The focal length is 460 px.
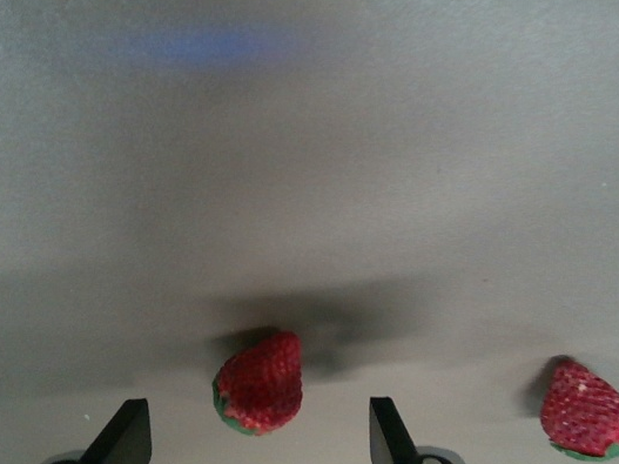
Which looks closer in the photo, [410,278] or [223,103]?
[223,103]

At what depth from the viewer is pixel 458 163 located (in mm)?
139

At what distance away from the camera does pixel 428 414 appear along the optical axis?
19.5 centimetres

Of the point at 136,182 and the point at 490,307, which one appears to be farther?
the point at 490,307

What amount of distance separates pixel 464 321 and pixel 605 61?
93 mm

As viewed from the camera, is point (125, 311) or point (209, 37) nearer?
point (209, 37)

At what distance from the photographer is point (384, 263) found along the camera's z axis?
155mm

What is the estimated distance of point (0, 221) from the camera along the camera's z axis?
0.141 meters

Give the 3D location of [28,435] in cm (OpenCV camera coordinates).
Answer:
(-12.5, 9.1, 19.3)

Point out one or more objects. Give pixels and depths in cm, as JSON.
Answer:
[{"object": "red strawberry", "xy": [260, 382], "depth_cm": 15.3}]

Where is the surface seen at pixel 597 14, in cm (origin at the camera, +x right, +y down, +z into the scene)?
(7.3, -5.5, 12.0)

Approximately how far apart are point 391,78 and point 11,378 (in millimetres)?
182

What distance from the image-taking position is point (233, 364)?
6.23 inches

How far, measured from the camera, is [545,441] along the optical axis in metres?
0.208

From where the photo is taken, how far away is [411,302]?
0.539ft

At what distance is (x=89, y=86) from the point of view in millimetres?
122

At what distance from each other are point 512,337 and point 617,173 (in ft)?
0.225

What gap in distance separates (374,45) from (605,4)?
58 mm
